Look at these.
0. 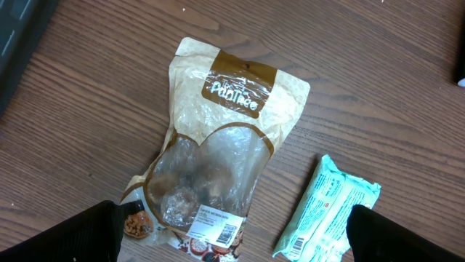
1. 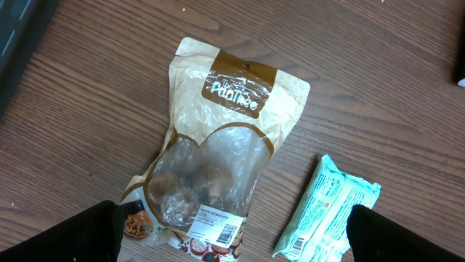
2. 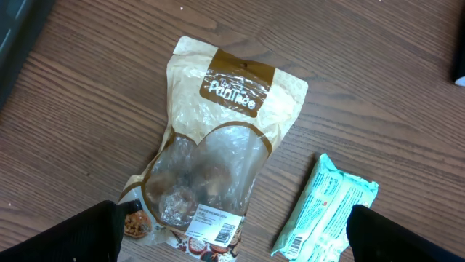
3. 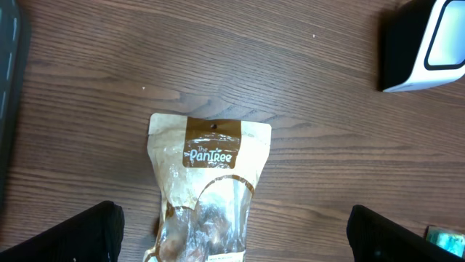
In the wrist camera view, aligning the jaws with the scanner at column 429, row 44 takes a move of 0.239m to the right and 0.042m up.
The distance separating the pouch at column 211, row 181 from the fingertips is 0.199m.
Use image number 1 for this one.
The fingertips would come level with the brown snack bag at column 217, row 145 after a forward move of 0.143m.
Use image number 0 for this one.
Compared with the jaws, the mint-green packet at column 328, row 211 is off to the right.
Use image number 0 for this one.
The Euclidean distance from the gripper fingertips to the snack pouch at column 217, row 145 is 0.153m.
